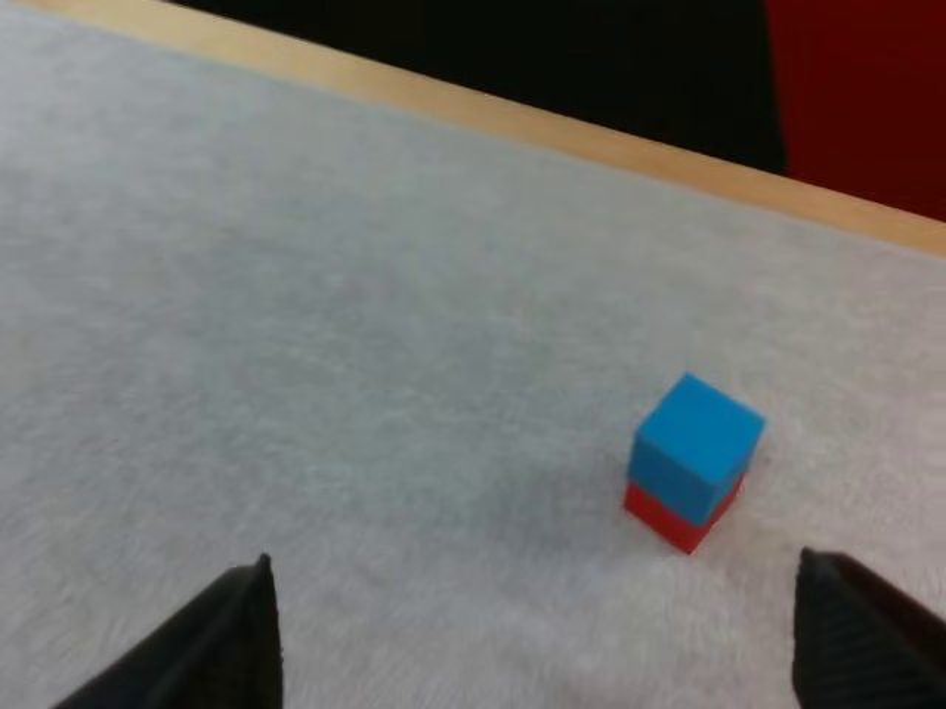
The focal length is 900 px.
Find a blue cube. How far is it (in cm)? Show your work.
Position in the image: (695, 446)
Edge pixels: (656, 496), (729, 397)
Span in pixels = sqrt((729 - 656)^2 + (496 - 397)^2) = 123 px
True span ≈ 5.3 cm
Distance = focal length * true span / span in pixels = 900 * 5.3 / 123 = 38.8 cm
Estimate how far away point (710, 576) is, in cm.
41.3
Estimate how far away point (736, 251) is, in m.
0.530
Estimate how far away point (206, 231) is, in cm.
54.7
